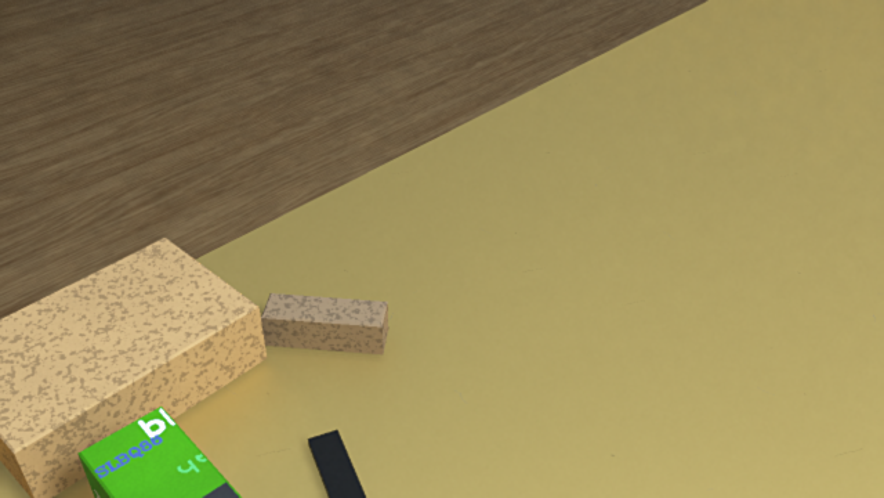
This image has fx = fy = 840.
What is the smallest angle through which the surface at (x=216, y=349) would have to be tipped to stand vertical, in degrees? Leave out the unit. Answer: 0
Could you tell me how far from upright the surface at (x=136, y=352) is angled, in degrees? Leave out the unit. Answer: 90
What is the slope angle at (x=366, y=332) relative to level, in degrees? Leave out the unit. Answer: 89
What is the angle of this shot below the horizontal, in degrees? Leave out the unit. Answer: 38
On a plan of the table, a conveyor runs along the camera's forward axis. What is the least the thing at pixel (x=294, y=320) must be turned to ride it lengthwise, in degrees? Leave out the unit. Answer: 85
